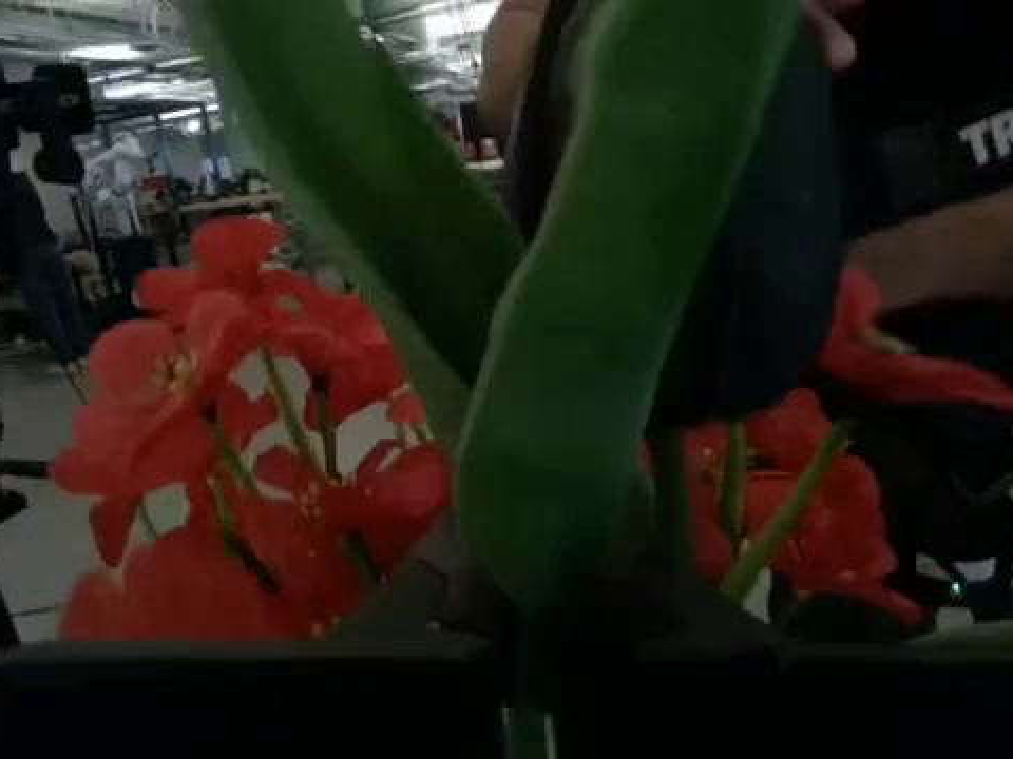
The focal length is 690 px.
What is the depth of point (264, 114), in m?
0.062
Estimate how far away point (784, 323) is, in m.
0.073
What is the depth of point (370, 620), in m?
0.061
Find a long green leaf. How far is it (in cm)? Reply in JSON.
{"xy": [682, 60], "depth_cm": 5.3}
